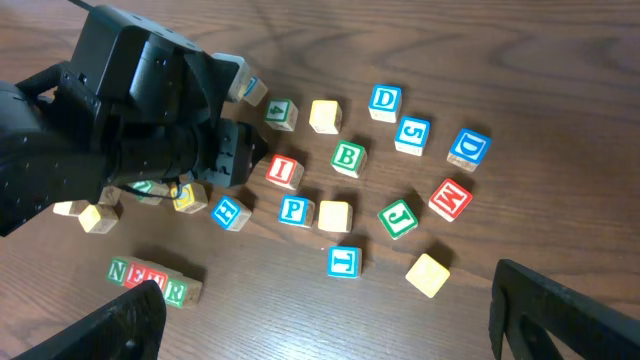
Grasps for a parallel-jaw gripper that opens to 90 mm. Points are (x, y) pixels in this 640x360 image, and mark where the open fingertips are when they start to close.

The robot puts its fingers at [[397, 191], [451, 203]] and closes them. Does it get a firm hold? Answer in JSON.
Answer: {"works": false, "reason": "finger_hits_object"}

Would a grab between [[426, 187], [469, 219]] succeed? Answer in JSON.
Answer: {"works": true}

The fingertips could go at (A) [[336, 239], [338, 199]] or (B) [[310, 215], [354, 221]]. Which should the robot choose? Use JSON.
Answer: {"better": "A", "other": "blocked"}

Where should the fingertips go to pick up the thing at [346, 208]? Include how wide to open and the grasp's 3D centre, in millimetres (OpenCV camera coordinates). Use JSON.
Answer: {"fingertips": [[339, 239], [340, 199]], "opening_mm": 45, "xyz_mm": [26, 45, 365]}

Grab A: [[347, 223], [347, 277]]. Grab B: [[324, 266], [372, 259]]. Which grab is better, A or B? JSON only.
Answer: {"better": "B", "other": "blocked"}

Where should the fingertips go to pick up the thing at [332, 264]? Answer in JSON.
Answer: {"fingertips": [[323, 261], [373, 262]]}

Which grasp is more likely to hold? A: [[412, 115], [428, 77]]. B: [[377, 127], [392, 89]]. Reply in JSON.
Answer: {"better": "B", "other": "misses"}

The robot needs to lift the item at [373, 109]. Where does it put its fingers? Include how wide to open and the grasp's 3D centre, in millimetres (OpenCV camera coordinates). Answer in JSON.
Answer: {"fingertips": [[365, 104], [410, 112]], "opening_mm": 53, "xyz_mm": [82, -83, 379]}

